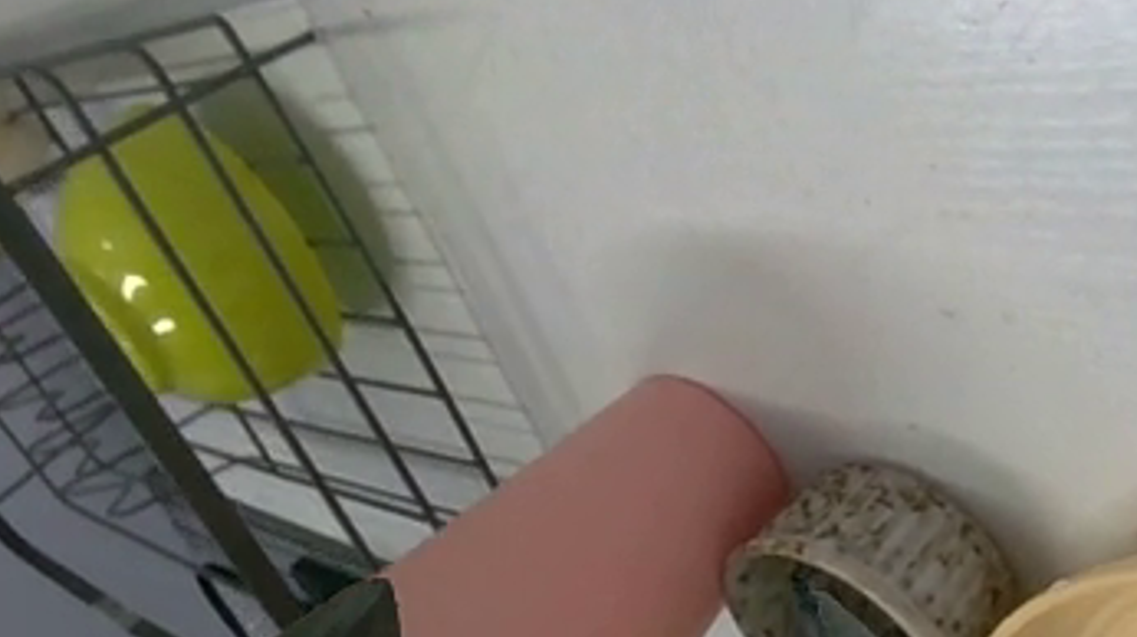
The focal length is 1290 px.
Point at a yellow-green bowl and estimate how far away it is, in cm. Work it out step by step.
Position in the image: (126, 277)
Edges: (112, 142), (276, 388)
Size in the image = √((276 - 112)² + (388 - 142)²) = 296 px
Real size ≈ 9.3 cm
Depth = focal length × real size / size in the image = 1290 × 9.3 / 296 = 40.5 cm
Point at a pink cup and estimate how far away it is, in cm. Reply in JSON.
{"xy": [563, 599], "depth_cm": 32.5}
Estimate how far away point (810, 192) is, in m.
0.290
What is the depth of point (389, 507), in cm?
59.4
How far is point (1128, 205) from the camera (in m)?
0.238
